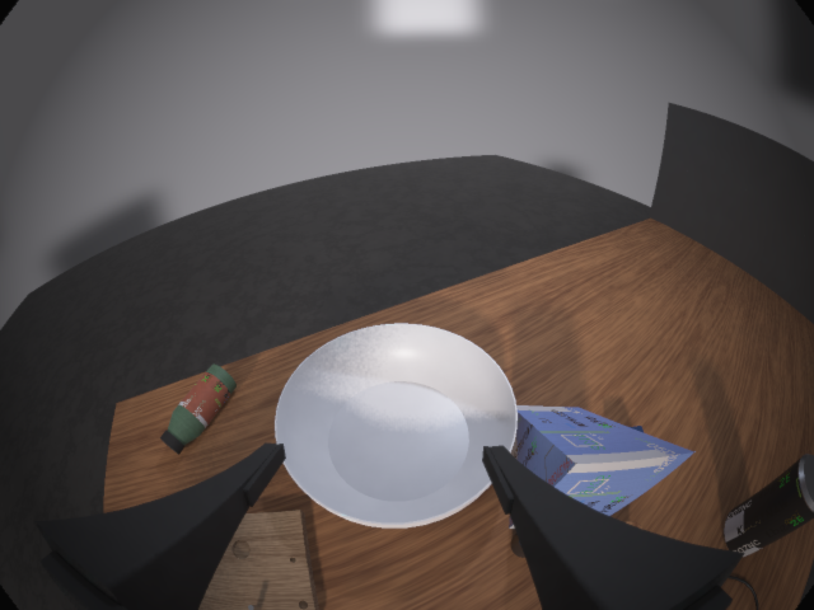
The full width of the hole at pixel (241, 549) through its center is 19 millimetres.
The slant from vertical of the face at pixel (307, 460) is 41°.
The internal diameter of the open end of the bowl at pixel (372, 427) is 216 millimetres.
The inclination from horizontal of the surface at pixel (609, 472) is 90°.
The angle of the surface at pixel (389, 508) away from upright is 53°.
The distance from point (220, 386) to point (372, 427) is 190 millimetres.
